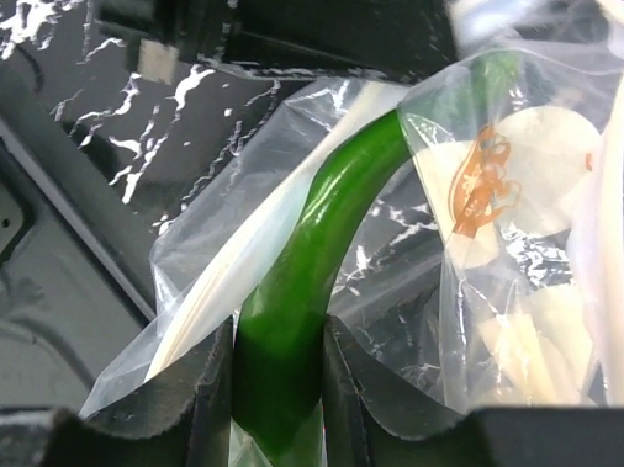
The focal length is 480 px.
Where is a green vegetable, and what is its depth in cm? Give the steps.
Pixel: (276, 370)
Opposite edges: (264, 451), (352, 138)
Size in the image = sqrt((352 - 264)^2 + (451 - 138)^2) = 325 px
True size ≈ 8.9 cm
Depth = focal length * true size / size in the image = 480 * 8.9 / 325 = 13.1 cm
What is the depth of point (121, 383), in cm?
28.6
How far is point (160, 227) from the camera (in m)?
0.282
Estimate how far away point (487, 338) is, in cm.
18.9
